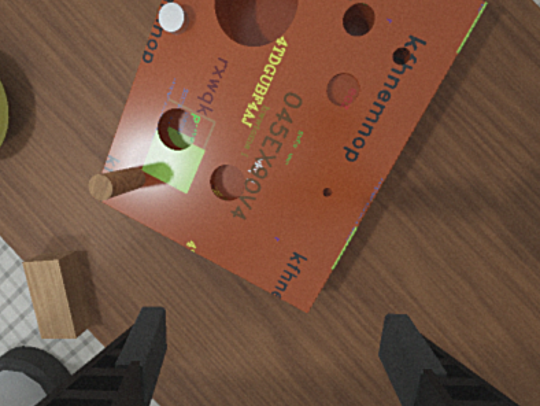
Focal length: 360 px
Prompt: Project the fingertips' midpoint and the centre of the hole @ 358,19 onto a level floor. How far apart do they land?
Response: 118 mm.

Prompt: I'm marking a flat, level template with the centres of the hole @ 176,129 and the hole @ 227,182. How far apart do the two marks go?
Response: 45 mm.

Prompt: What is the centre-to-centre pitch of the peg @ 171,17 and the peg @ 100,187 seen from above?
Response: 99 mm.

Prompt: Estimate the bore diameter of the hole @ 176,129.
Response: 26 mm.

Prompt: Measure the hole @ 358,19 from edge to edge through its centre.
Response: 17 mm.

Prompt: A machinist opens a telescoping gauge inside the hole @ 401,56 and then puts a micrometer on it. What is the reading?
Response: 9 mm.

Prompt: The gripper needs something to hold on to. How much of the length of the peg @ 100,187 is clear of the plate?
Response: 37 mm.

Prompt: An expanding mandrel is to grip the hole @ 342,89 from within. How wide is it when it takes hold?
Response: 18 mm.

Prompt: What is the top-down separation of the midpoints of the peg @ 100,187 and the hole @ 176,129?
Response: 43 mm.

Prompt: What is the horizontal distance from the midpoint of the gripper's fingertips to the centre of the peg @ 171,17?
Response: 142 mm.

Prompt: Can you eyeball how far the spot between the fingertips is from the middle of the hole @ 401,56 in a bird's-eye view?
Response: 108 mm.

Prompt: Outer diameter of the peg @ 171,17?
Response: 15 mm.

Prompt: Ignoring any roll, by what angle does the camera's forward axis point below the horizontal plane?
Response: 75 degrees.

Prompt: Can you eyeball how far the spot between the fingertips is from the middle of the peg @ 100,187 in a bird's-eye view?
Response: 111 mm.

